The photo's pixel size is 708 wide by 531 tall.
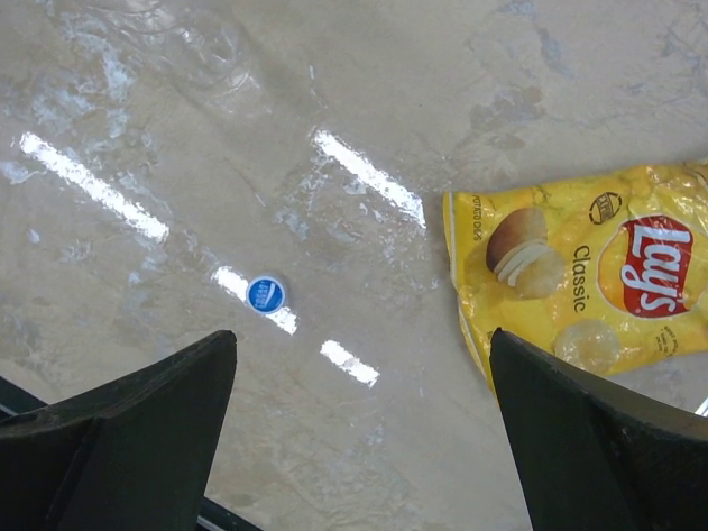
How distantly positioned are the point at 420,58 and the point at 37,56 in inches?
10.61

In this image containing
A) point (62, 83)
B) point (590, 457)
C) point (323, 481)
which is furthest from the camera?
point (323, 481)

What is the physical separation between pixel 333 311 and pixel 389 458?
0.438 feet

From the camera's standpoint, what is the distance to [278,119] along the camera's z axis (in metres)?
0.323

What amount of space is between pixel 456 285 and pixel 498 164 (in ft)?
0.324

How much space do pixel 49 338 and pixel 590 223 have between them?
410 mm

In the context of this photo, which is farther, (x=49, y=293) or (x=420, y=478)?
(x=420, y=478)

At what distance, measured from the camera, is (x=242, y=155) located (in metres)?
0.325

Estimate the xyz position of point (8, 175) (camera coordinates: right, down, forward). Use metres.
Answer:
(-0.249, -0.065, 0.320)

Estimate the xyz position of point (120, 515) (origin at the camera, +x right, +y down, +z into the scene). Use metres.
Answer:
(-0.039, 0.042, 0.073)

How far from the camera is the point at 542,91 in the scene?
32.8 centimetres

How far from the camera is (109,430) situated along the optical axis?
0.067 metres

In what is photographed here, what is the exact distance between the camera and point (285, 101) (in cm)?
32.2

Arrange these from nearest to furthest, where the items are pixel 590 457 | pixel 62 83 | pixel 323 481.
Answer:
pixel 590 457
pixel 62 83
pixel 323 481

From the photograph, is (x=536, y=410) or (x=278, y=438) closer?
(x=536, y=410)

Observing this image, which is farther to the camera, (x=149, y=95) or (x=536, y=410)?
(x=149, y=95)

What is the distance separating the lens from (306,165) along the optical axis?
32.8cm

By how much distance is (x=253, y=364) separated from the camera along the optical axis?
0.346 metres

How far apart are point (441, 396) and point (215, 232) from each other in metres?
0.220

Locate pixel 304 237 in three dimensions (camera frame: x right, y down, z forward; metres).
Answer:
(-0.037, -0.021, 0.335)

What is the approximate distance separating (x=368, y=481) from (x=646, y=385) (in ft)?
0.814

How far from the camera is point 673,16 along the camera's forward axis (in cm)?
32.5

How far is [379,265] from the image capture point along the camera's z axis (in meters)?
0.340
